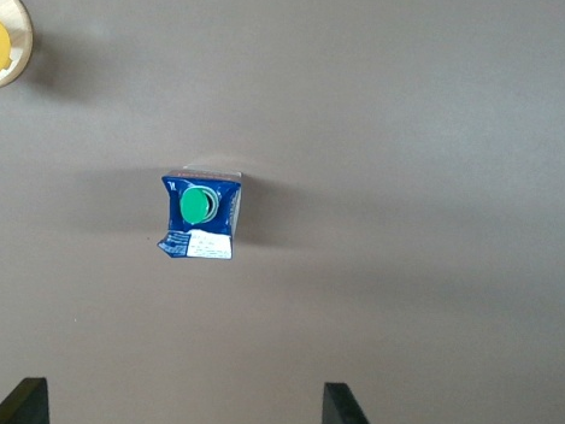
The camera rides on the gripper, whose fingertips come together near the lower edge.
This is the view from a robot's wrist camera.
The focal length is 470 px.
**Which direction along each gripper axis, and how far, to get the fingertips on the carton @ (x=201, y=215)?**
Left 0.2cm / up 5.6cm / forward 24.1cm

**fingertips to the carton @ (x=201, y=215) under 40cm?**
Yep

